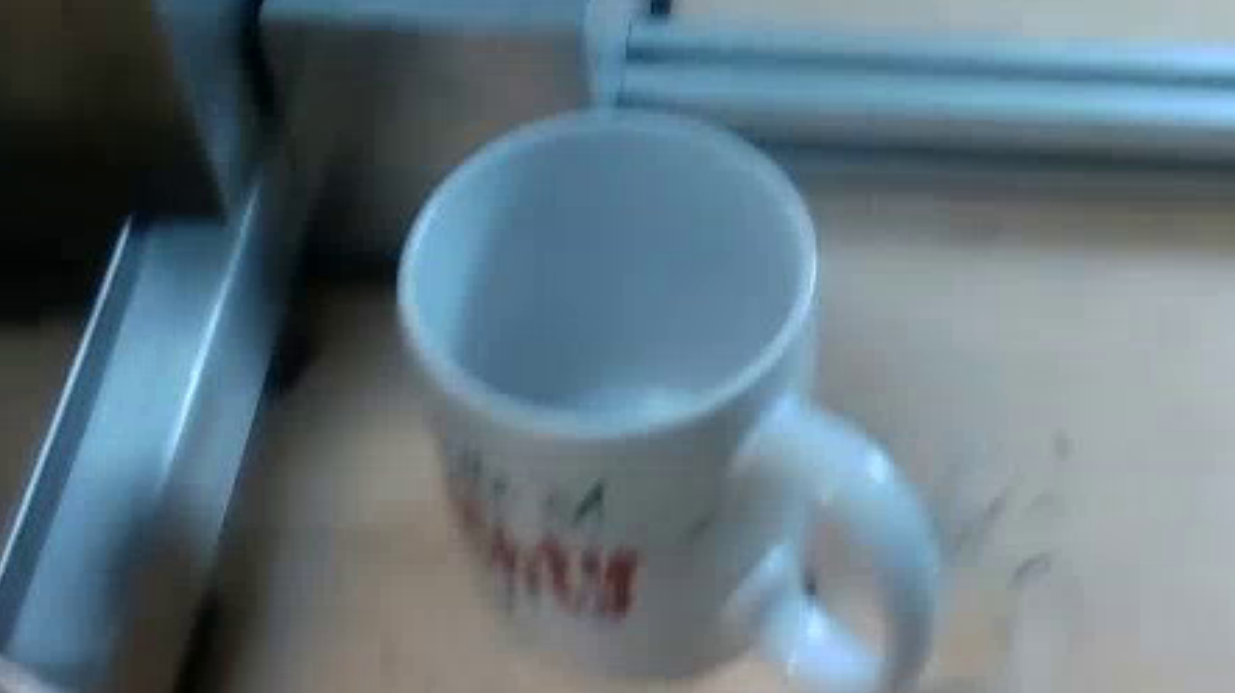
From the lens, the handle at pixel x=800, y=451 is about 32 cm away.
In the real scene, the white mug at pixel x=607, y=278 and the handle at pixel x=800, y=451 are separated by 9 cm, point to point.
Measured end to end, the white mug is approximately 12 cm.
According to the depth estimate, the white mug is 38 cm from the camera.
